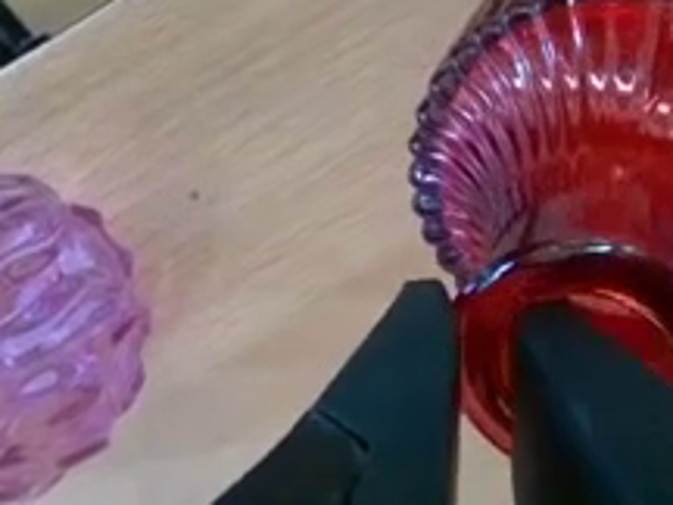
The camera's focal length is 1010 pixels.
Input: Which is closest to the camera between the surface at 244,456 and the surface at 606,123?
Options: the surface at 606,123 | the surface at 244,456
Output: the surface at 606,123
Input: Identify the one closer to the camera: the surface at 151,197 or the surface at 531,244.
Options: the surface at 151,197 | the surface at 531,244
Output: the surface at 531,244
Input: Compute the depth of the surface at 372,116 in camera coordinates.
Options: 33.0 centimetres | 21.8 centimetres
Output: 21.8 centimetres
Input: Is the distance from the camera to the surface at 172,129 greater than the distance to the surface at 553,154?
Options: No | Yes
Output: Yes
